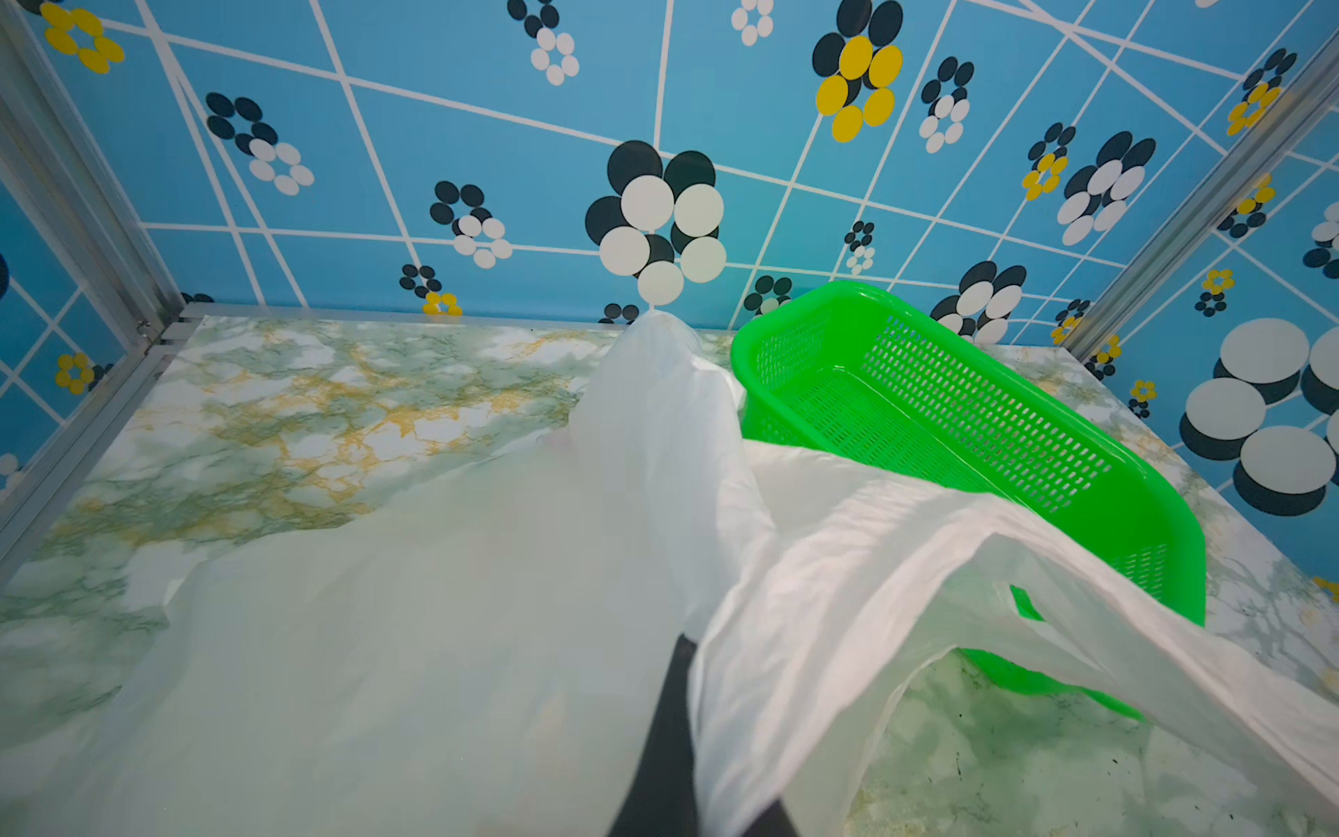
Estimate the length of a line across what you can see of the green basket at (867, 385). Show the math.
True span ≈ 40.4 cm
Edges: (738, 332), (1197, 522)
Span in the image = √((1197 − 738)² + (522 − 332)²) = 497 px
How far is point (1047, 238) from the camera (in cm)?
64.2
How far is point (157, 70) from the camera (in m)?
0.34
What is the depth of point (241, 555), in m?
0.28
